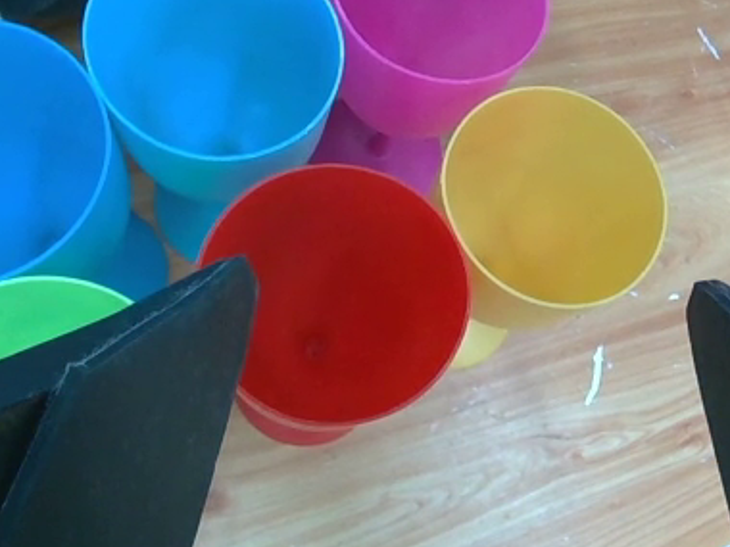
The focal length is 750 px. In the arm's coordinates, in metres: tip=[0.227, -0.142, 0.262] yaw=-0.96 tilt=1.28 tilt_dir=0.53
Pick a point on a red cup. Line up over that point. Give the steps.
Red cup: pixel (360, 321)
Where the gripper would land: (378, 380)
Offset right in the image ≈ -0.004 m
Offset up in the image ≈ 0.029 m
Image right, in the arm's axes = (cos(yaw), sin(yaw)) = (cos(-0.96), sin(-0.96)) = (0.574, -0.819)
Image up, in the arm's axes = (-sin(yaw), cos(yaw)) = (0.819, 0.574)
Move = offset right × image right + offset up × image up = -0.004 × (0.574, -0.819) + 0.029 × (0.819, 0.574) = (0.021, 0.020) m
Target = tip + move = (0.227, -0.142) + (0.021, 0.020) = (0.248, -0.122) m
Distance to move = √(0.021² + 0.020²) = 0.029 m
Lined up already (within 0.02 m)? 0.029 ≥ 0.02, so no
